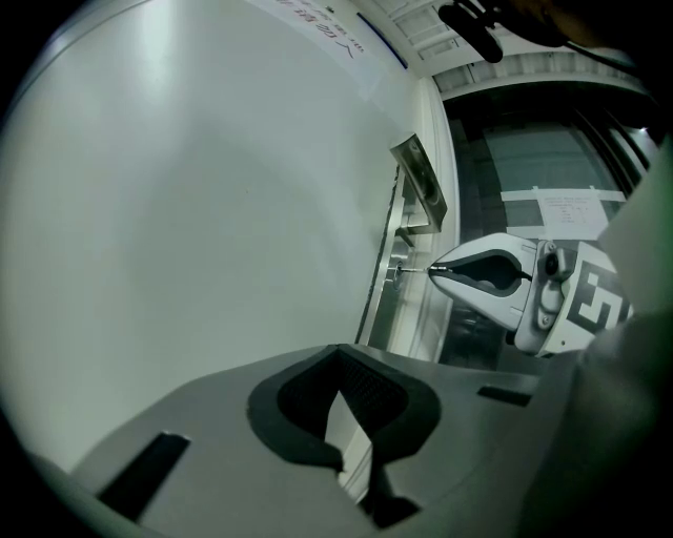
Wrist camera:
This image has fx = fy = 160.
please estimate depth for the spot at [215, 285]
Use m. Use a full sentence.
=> The distance from the camera to the spot at [215, 285] is 0.082 m.
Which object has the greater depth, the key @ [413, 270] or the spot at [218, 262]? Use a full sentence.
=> Of the pair the key @ [413, 270] and the spot at [218, 262], the one farther out is the key @ [413, 270].
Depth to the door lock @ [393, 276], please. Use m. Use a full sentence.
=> The estimated depth of the door lock @ [393, 276] from the camera is 0.191 m.
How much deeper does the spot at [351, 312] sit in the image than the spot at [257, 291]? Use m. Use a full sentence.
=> The spot at [351, 312] is farther from the camera than the spot at [257, 291] by 0.061 m.
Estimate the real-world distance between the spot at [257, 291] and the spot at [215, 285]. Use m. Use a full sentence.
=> The actual distance between the spot at [257, 291] and the spot at [215, 285] is close to 0.027 m.
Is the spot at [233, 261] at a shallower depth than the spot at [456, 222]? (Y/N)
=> Y
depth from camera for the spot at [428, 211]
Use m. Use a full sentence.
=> The spot at [428, 211] lies at roughly 0.161 m from the camera.
